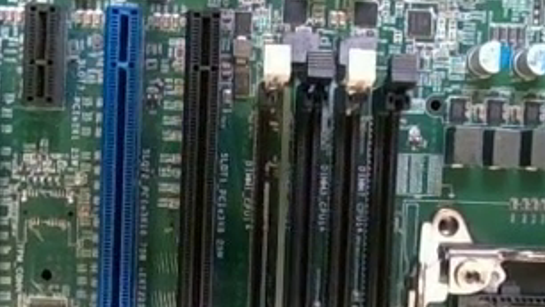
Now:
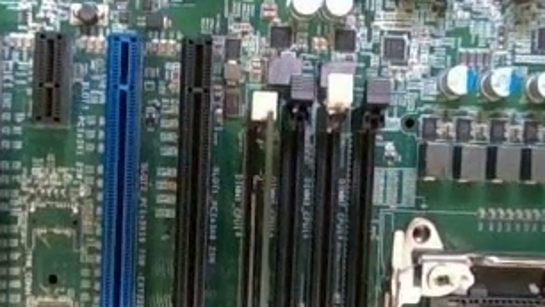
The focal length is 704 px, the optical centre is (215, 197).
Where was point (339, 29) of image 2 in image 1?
[359, 2]
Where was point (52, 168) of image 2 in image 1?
[45, 154]
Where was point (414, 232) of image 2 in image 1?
[440, 225]
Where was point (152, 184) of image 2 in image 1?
[154, 172]
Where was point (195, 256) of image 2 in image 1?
[201, 250]
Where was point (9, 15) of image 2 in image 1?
out of view
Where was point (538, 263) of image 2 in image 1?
out of view
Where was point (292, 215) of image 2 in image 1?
[308, 205]
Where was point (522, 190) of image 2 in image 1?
out of view
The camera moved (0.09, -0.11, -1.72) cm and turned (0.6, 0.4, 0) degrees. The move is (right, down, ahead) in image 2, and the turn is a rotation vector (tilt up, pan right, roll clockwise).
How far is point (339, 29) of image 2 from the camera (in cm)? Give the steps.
Match in image 1: (359, 2)
Lens distortion: small
Without the rotation = (359, 2) rotated by (-0.6, -0.4, 0) degrees = (353, 10)
Shift in y = 10 − 29 = -19 px
Pixels from centre = 10 − 197 = -187 px
Depth = (focal length × move down − pixels from centre × move ahead) / shift = (704 × (-0.11) − (-187) × (-1.72)) / (-19) = (-77.44 − 321.64) / (-19) = -399.08 / (-19) = 21.0 cm
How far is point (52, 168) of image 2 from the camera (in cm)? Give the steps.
Match in image 1: (45, 154)
Lens distortion: small
Without the rotation = (45, 154) rotated by (-0.6, -0.4, 0) degrees = (40, 161)
Shift in x = 40 − 52 = -12 px
Pixels from centre = 40 − 215 = -175 px
Depth = (focal length × move right − pixels from centre × move ahead) / shift = (704 × 0.09 − (-175) × (-1.72)) / (-12) = (63.36 − 301) / (-12) = -237.64 / (-12) = 19.8 cm
